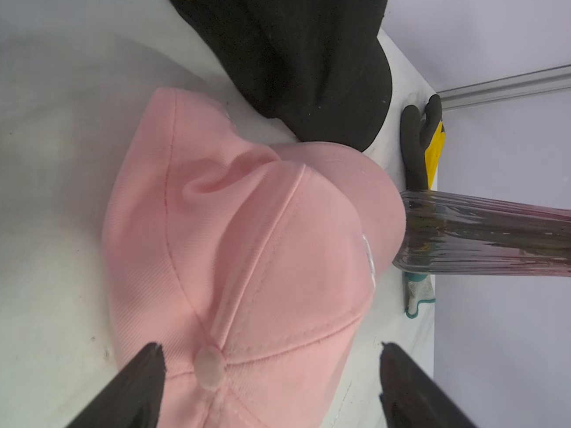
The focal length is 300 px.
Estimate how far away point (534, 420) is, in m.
0.500
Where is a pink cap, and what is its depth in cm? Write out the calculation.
Location: (242, 226)
Opposite edges: (103, 234), (352, 338)
Apparent size = √((352 − 103)² + (338 − 234)²) = 270 px
True size ≈ 11.6 cm
Depth = focal length × true size / apparent size = 300 × 11.6 / 270 = 12.9 cm
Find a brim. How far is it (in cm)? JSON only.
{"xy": [359, 177], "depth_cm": 24.8}
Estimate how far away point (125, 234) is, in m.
0.116
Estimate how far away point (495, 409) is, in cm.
53.5
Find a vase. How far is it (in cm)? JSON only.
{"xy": [467, 236], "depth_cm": 32.9}
